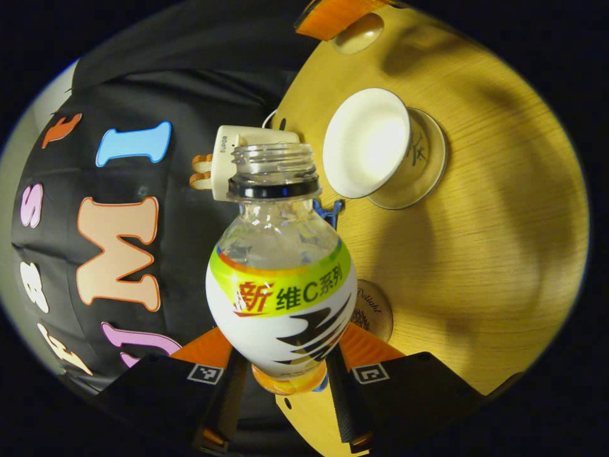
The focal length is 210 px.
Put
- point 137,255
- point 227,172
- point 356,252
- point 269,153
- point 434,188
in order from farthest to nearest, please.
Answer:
point 137,255, point 227,172, point 356,252, point 434,188, point 269,153

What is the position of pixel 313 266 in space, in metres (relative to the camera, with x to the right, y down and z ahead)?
(0.003, 0.015, 0.071)

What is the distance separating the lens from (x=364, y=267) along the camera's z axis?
18.9cm

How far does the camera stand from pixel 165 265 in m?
0.478

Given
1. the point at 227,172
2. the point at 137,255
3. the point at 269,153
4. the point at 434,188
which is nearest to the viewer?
the point at 269,153

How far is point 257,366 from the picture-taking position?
0.280ft

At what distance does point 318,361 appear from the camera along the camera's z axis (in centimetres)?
8.5

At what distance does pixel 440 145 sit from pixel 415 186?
4.2cm

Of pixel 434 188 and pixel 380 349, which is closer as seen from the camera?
pixel 380 349

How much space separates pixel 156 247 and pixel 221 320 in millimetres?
562

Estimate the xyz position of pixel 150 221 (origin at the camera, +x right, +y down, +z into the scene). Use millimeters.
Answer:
(-454, -26, 475)

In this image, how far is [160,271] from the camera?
46.8 centimetres

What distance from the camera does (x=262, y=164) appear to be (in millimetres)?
67

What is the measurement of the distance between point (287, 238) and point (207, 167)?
1.198 feet

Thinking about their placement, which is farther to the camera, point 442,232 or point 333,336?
point 442,232

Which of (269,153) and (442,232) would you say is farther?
(442,232)

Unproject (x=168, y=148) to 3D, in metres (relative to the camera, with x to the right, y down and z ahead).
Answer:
(-0.441, -0.306, 0.513)

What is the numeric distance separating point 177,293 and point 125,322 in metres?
0.246

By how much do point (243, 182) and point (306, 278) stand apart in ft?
0.148

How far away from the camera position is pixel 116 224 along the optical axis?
426mm

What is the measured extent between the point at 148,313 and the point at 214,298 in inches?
24.22

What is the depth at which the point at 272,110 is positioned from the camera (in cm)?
69.5

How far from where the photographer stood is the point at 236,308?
6.7 centimetres
